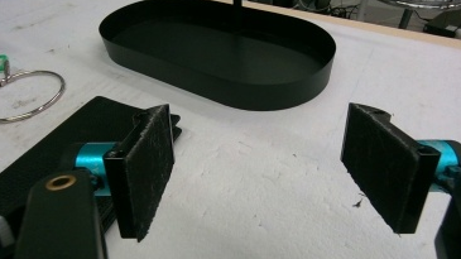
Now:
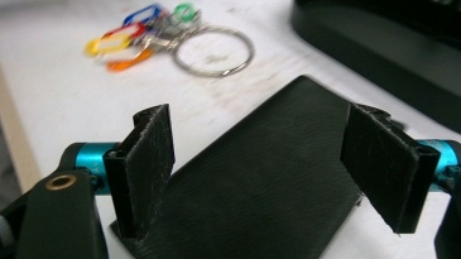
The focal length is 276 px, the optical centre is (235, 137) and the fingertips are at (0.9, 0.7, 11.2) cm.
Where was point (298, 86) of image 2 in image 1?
[92, 106]
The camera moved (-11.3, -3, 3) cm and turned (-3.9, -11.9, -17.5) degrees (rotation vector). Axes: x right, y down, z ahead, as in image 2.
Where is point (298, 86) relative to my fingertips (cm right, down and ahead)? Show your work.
Match in image 1: (92, 106)
Lens distortion: small
Without the rotation = (92, 106) rotated by (3.9, 11.9, 17.5) degrees = (174, 59)
Shift in x = 174 − 298 = -124 px
Pixels from centre = 174 − 235 = -61 px
Depth = (focal length × move right − pixels from centre × move ahead) ÷ shift = (276 × (-11.3) − (-61) × 3) ÷ (-124) = (-3118.8 − (-183)) ÷ (-124) = -2935.8 ÷ (-124) = 23.7 cm
Right of the camera = (x − centre x) × depth ÷ focal length = (298 − 235) × 23.7 ÷ 276 = 5.4 cm
Down from the camera = (y − centre y) × depth ÷ focal length = (86 − 137) × 23.7 ÷ 276 = -4.4 cm
From the fingertips = (right, down, depth) − fingertips = (5.4, -4.4, 23.7) − (0.9, 0.7, 11.2) = (4.5, -5.1, 12.5) cm
If I closed now, would that point be between the fingertips? no
